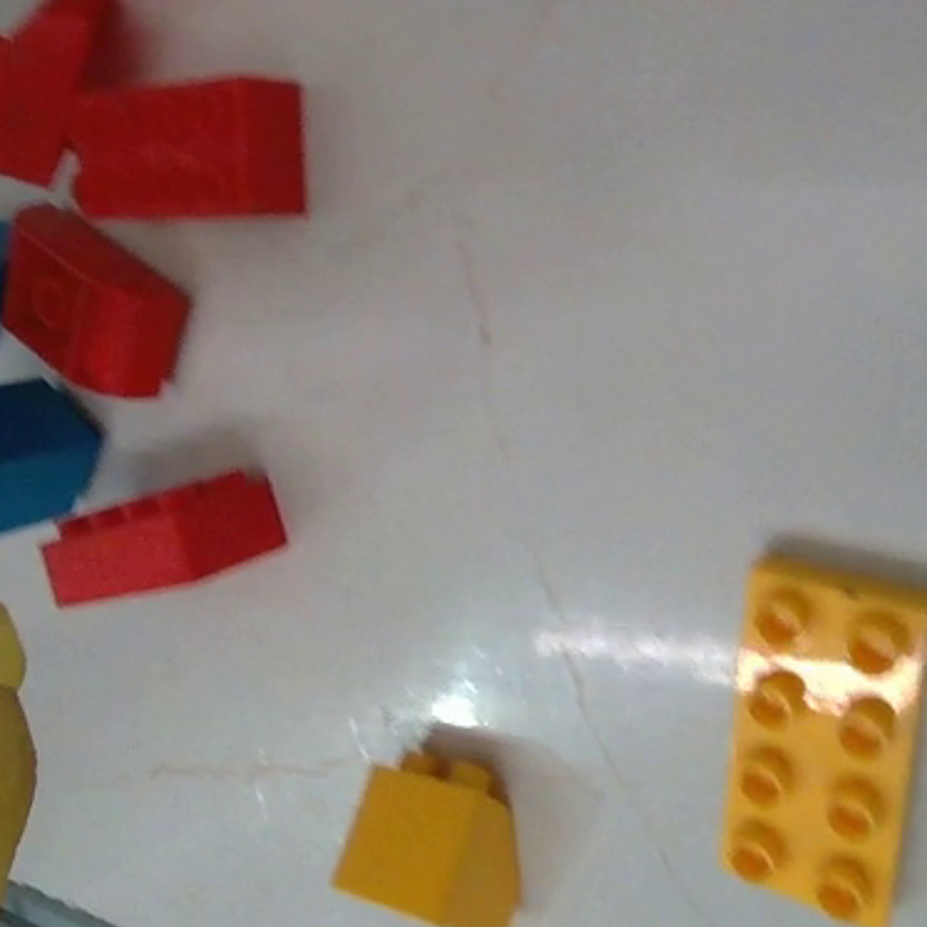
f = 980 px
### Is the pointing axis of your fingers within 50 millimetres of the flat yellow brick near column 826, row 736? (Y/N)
N

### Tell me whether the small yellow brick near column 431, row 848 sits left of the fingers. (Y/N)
Y

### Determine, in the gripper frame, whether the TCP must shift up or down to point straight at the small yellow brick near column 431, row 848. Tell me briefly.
Move the gripper down.

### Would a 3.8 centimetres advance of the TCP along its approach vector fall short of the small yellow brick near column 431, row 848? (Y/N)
Y

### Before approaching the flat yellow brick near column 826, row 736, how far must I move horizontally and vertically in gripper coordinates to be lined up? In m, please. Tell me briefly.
Move 0.056 metres to the right and 0.060 metres down.

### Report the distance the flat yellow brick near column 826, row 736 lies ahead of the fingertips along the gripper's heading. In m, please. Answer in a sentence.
The fingertips would come level with the flat yellow brick near column 826, row 736 after a forward move of 0.057 metres.

